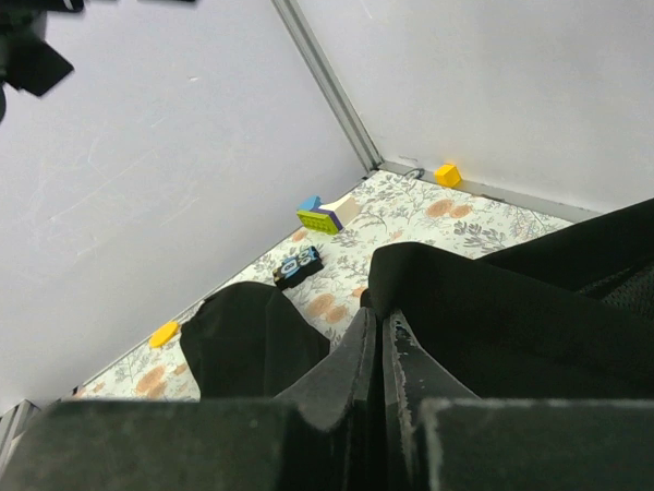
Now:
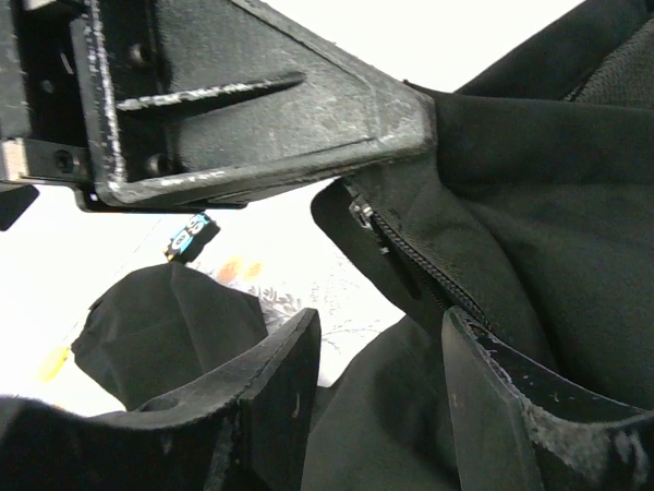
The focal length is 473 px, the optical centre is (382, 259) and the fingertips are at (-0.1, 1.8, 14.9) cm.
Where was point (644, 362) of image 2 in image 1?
out of view
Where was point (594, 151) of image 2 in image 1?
[571, 336]
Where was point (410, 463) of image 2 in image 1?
out of view
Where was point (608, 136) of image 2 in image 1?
[587, 329]
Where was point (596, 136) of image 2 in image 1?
[575, 325]
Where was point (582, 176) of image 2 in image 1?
[560, 354]
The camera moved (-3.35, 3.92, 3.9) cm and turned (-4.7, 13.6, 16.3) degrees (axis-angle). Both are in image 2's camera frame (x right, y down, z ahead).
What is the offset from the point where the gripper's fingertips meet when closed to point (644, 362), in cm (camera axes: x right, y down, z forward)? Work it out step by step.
Match in image 1: out of view, so can't triangulate
Depth by eye: about 13.4 cm
Right of the camera = (x - centre x) * depth / focal length = (644 - 382) * 13.4 / 473 = 7.4 cm
Down from the camera = (y - centre y) * depth / focal length = (362 - 259) * 13.4 / 473 = 2.9 cm
From the fingertips = (right, down, depth) - fingertips = (7.4, 2.9, 13.4) - (-0.1, 1.8, 14.9) = (7.5, 1.1, -1.5) cm
Would the fingertips close on that exact spot? no
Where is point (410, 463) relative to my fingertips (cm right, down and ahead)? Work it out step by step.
Match in image 1: out of view, so can't triangulate
Depth by eye: about 25.0 cm
Right of the camera = (x - centre x) * depth / focal length = (410 - 382) * 25.0 / 473 = 1.5 cm
Down from the camera = (y - centre y) * depth / focal length = (463 - 259) * 25.0 / 473 = 10.8 cm
From the fingertips = (right, down, depth) - fingertips = (1.5, 10.8, 25.0) - (-0.1, 1.8, 14.9) = (1.6, 9.0, 10.1) cm
Would the fingertips close on that exact spot? no
